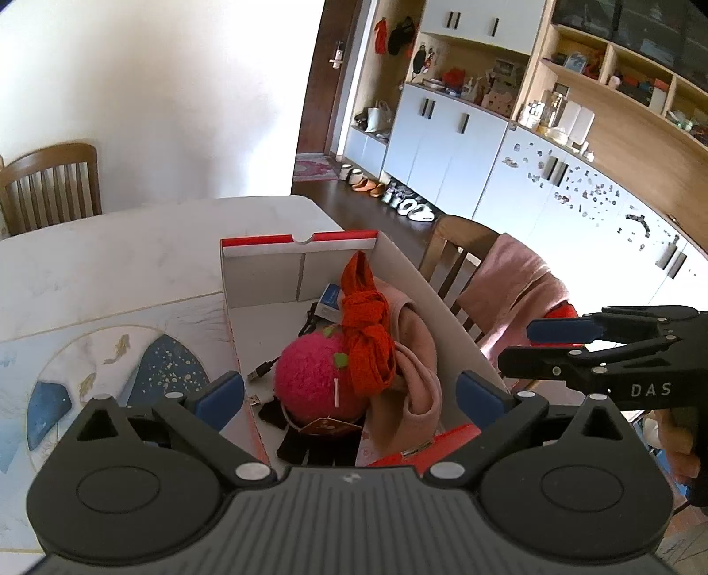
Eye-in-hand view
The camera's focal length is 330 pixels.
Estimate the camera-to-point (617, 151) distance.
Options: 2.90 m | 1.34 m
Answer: 1.34 m
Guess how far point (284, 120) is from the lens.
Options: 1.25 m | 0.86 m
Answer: 1.25 m
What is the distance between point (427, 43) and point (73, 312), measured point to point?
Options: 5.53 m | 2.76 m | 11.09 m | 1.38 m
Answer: 2.76 m
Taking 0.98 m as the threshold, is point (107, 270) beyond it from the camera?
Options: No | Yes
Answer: No
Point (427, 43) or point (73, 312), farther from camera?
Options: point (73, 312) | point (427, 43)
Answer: point (427, 43)
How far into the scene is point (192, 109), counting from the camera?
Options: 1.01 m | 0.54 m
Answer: 1.01 m
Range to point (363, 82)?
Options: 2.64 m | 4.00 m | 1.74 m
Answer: 2.64 m
